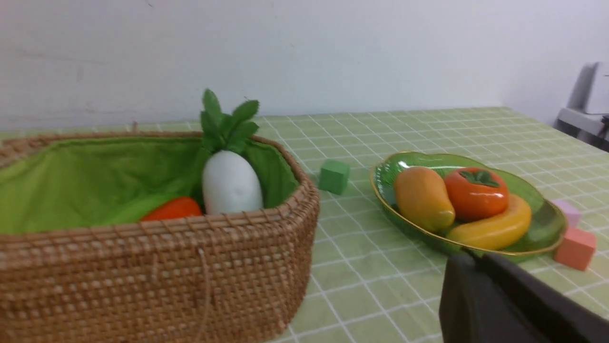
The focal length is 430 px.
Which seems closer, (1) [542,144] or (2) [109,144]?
(2) [109,144]

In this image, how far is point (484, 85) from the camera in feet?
3.327

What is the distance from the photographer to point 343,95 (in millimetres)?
874

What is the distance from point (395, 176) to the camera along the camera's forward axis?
60.6 centimetres

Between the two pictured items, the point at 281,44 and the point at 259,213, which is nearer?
the point at 259,213

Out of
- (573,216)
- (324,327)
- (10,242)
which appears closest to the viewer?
(10,242)

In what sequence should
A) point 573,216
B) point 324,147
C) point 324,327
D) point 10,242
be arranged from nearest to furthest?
point 10,242 < point 324,327 < point 573,216 < point 324,147

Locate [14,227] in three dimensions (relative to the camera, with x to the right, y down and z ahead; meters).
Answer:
(-0.224, 0.039, 0.329)

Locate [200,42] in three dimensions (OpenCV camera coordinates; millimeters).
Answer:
(-178, -222, 712)

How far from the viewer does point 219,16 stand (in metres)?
0.704

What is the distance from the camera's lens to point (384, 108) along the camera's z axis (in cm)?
93.0

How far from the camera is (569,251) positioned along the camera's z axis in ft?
1.639

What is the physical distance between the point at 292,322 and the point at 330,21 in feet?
1.887

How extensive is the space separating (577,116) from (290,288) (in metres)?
1.113

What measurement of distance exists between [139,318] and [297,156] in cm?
41.7

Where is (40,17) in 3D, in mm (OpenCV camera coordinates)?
(-375, -223, 603)

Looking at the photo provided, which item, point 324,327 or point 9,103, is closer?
point 324,327

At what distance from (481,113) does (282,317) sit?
825 mm

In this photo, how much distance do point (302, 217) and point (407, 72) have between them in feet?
2.175

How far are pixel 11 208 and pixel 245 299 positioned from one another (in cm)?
19.3

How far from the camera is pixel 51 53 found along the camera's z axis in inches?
24.80

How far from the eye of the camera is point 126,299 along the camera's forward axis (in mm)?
294

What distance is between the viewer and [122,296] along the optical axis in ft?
0.957
